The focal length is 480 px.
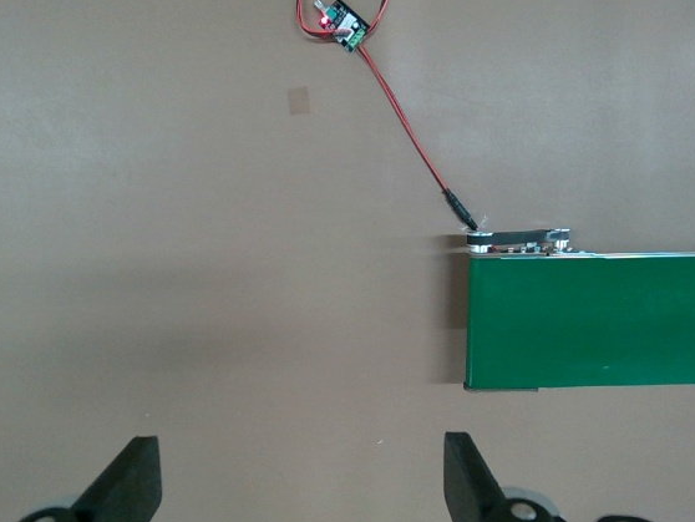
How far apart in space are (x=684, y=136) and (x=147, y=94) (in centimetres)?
62.6

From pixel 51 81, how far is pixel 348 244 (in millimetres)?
391

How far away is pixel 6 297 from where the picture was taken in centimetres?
58.3

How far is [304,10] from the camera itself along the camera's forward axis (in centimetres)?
53.7

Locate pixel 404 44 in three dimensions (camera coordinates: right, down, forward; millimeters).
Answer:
(64, -245, 546)

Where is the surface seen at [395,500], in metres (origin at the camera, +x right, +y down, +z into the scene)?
(0.064, 0.319, 0.641)

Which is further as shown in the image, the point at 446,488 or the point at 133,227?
the point at 133,227

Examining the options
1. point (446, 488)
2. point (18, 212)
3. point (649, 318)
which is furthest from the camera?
point (18, 212)

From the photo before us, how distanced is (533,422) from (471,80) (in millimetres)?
434

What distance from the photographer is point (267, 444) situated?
0.623m

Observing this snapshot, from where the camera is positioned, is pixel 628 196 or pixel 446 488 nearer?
pixel 446 488

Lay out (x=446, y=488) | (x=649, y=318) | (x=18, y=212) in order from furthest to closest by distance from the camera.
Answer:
(x=18, y=212)
(x=649, y=318)
(x=446, y=488)

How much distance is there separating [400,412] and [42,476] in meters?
0.480

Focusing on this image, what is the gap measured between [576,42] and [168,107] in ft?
1.544

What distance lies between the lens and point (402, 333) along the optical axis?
60.4 centimetres

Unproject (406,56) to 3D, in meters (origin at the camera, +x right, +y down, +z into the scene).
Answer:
(0.067, -0.231, 0.548)

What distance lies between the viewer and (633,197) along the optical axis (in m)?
0.581

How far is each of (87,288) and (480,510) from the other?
1.927 feet

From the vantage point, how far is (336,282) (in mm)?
591

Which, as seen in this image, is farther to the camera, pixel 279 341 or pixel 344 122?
pixel 279 341

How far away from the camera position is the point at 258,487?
2.076 feet

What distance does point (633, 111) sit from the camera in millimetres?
564

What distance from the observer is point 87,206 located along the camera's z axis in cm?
56.8
